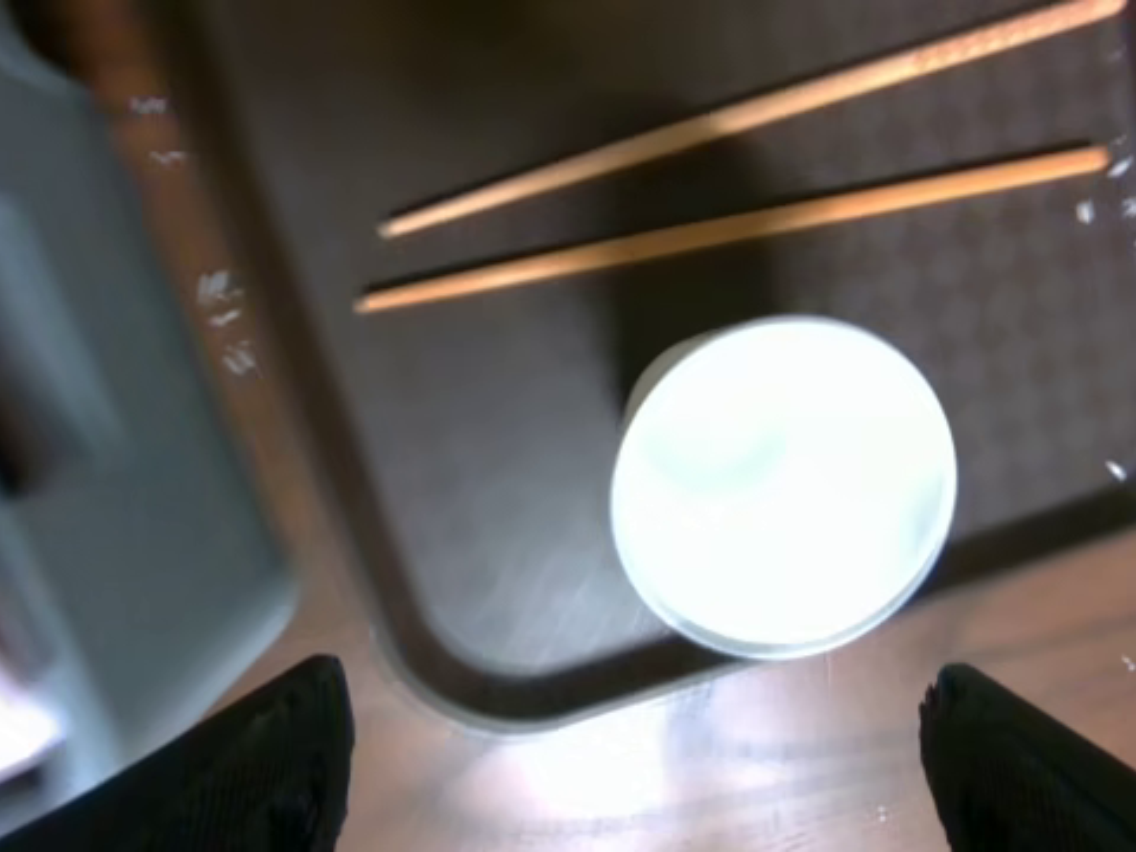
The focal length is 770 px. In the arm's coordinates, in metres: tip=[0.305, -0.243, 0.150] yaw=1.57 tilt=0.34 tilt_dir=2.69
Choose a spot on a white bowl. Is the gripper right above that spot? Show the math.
White bowl: at (784, 469)
Going straight down, the gripper lands at: (563, 458)
Gap right in the image ≈ 0.044 m
Gap up in the image ≈ 0.013 m
Image right, in the arm's axes = (cos(yaw), sin(yaw)) = (cos(1.57), sin(1.57)) = (0.001, 1.000)
Image up, in the arm's axes = (-sin(yaw), cos(yaw)) = (-1.000, 0.001)
Move = gap right × image right + gap up × image up = 0.044 × (0.001, 1.000) + 0.013 × (-1.000, 0.001) = (-0.013, 0.044) m
New position = tip + move = (0.305, -0.243) + (-0.013, 0.044) = (0.292, -0.199) m
Length of the move = √((-0.013)² + 0.044²) = 0.046 m
Lined up (within 0.02 m)? 0.046 ≥ 0.02, so no
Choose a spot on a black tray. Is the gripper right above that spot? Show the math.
Black tray: at (363, 105)
Going straight down, the gripper lands at: (563, 458)
Gap right in the image ≈ -0.057 m
Gap up in the image ≈ 0.105 m
Image right, in the arm's axes = (cos(yaw), sin(yaw)) = (cos(1.57), sin(1.57)) = (0.001, 1.000)
Image up, in the arm's axes = (-sin(yaw), cos(yaw)) = (-1.000, 0.001)
Move = gap right × image right + gap up × image up = -0.057 × (0.001, 1.000) + 0.105 × (-1.000, 0.001) = (-0.105, -0.057) m
New position = tip + move = (0.305, -0.243) + (-0.105, -0.057) = (0.200, -0.300) m
Length of the move = √((-0.105)² + (-0.057)²) = 0.119 m
Lined up (within 0.02 m)? 0.119 ≥ 0.02, so no
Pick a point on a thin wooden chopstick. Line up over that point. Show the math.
Thin wooden chopstick: at (1037, 169)
Going straight down, the gripper lands at: (563, 458)
Gap right in the image ≈ 0.154 m
Gap up in the image ≈ 0.094 m
Image right, in the arm's axes = (cos(yaw), sin(yaw)) = (cos(1.57), sin(1.57)) = (0.001, 1.000)
Image up, in the arm's axes = (-sin(yaw), cos(yaw)) = (-1.000, 0.001)
Move = gap right × image right + gap up × image up = 0.154 × (0.001, 1.000) + 0.094 × (-1.000, 0.001) = (-0.094, 0.154) m
New position = tip + move = (0.305, -0.243) + (-0.094, 0.154) = (0.211, -0.089) m
Length of the move = √((-0.094)² + 0.154²) = 0.180 m
Lined up already (within 0.02 m)? 0.180 ≥ 0.02, so no
